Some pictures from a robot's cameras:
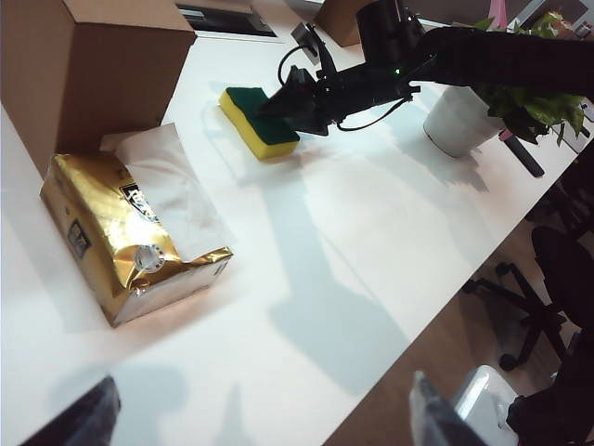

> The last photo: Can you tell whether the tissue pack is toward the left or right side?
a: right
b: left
b: left
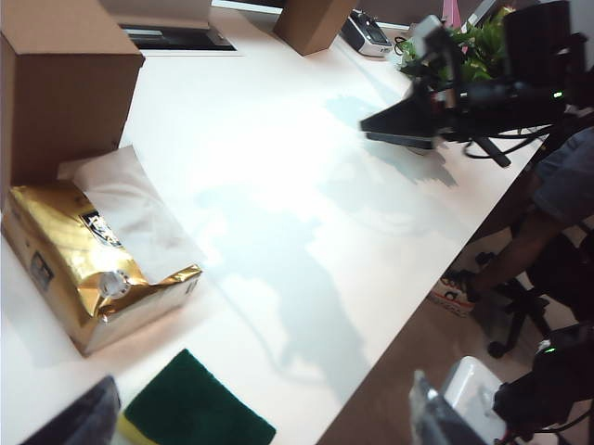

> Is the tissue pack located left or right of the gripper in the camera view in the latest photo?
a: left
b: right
a: left
